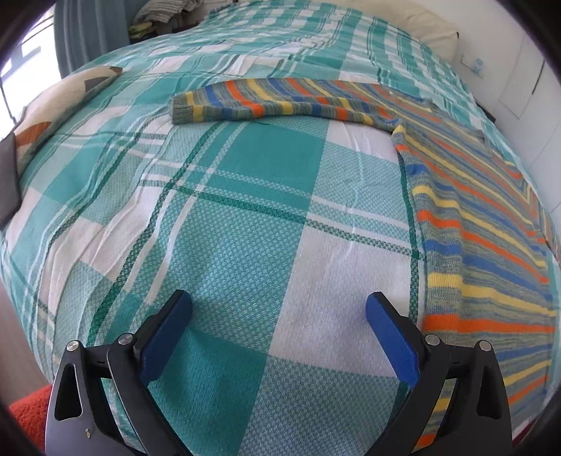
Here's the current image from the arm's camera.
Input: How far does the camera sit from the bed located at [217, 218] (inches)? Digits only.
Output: 5.0
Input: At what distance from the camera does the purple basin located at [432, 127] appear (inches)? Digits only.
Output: No purple basin visible
